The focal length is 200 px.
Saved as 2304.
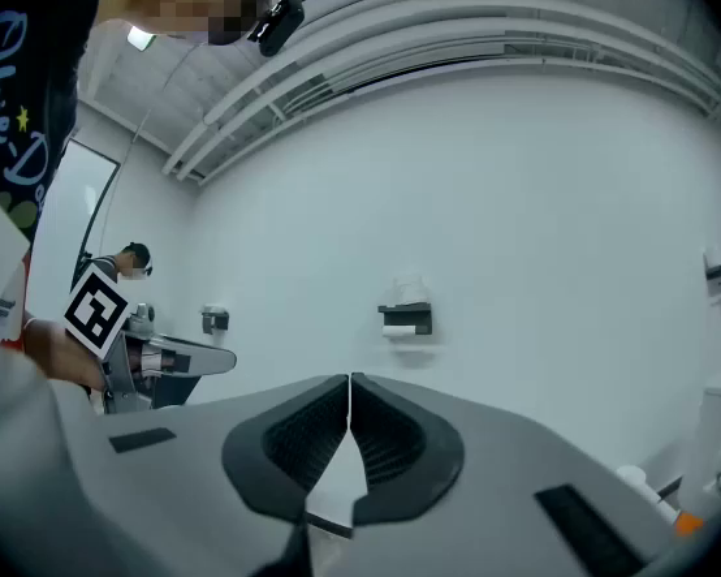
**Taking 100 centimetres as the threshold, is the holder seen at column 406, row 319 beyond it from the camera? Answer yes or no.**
no

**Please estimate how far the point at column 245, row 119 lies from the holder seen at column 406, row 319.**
181.8 centimetres

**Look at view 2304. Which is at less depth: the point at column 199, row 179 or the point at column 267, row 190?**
the point at column 267, row 190

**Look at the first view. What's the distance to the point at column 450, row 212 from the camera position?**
70.2 centimetres

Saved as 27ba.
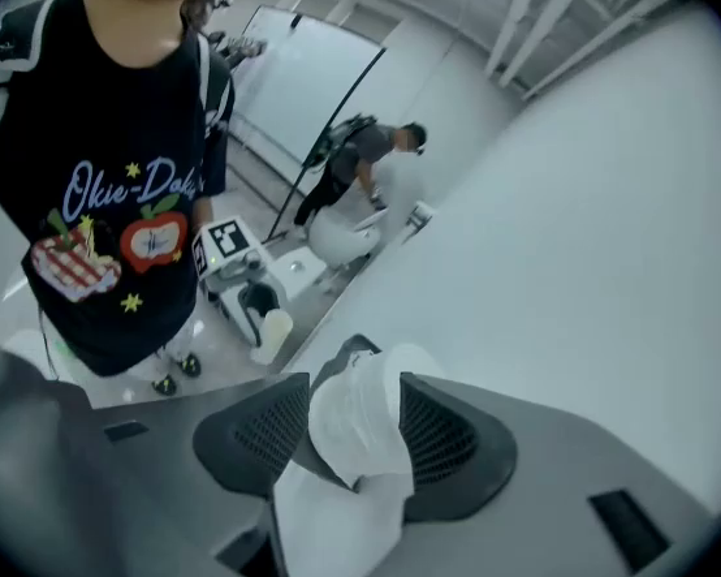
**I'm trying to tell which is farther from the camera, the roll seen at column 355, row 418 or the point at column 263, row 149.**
the point at column 263, row 149

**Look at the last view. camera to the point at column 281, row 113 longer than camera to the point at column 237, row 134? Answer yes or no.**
no

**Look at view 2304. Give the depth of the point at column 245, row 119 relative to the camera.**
107.7 centimetres

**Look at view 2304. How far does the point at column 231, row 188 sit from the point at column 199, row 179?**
75.3 centimetres

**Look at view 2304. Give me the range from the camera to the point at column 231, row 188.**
141.6 centimetres

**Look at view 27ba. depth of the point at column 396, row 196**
196.4 centimetres

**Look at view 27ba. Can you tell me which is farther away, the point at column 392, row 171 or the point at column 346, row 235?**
the point at column 392, row 171

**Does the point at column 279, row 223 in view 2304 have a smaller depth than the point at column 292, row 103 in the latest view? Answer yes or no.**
yes

